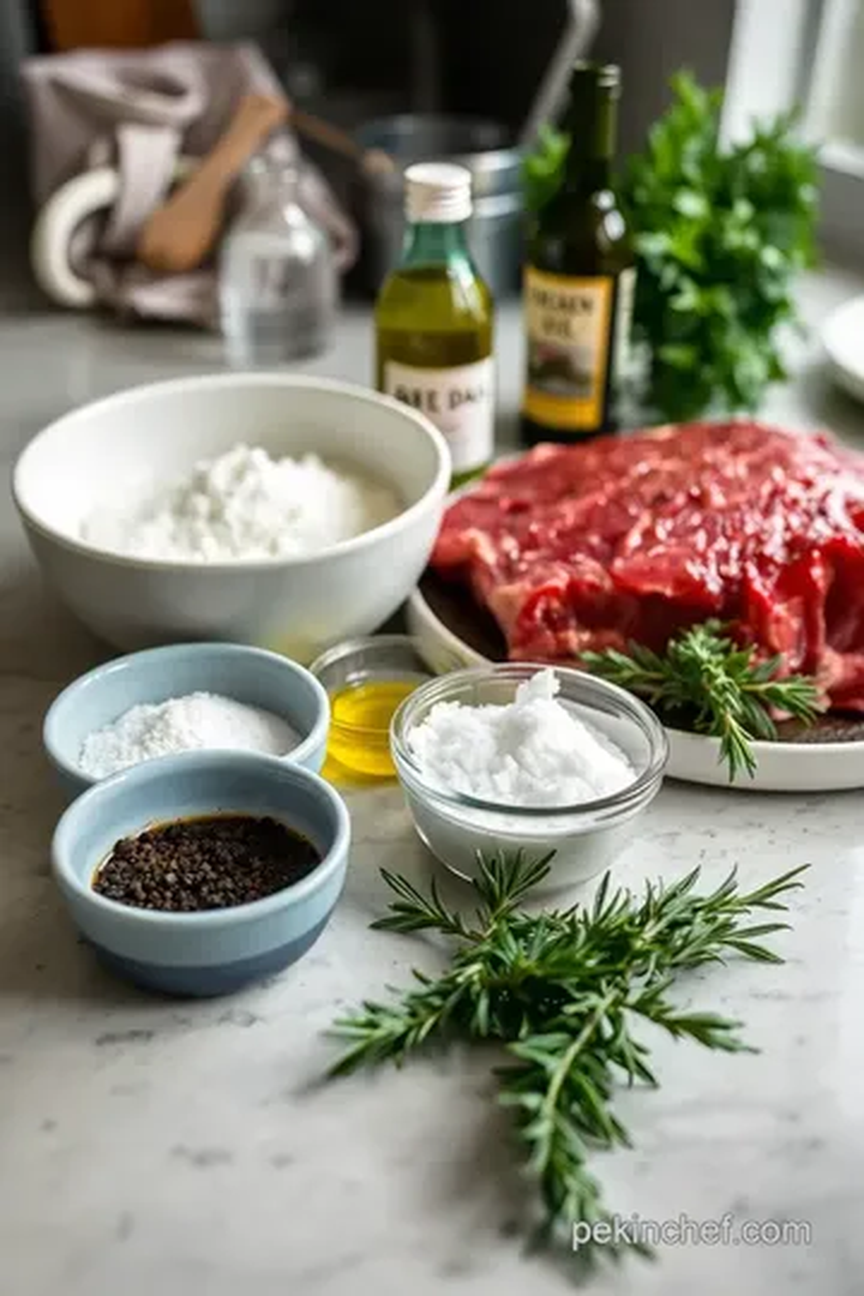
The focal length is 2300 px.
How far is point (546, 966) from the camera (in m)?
0.918
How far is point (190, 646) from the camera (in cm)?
106.3
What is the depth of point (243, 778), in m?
0.989
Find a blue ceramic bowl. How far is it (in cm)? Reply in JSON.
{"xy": [214, 930], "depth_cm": 90.9}
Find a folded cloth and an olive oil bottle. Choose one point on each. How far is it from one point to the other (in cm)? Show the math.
Folded cloth: pixel (150, 154), depth ≈ 154.0 cm
Olive oil bottle: pixel (579, 279), depth ≈ 129.5 cm
Offset in the image plane ≈ 29.9 cm
Depth offset = 154.0 - 129.5 = 24.5 cm
Straight-line distance = √(offset in the image plane² + depth offset²) = √(29.9² + 24.5²) = 38.7 cm
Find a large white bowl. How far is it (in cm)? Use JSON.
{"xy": [234, 586], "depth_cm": 105.4}
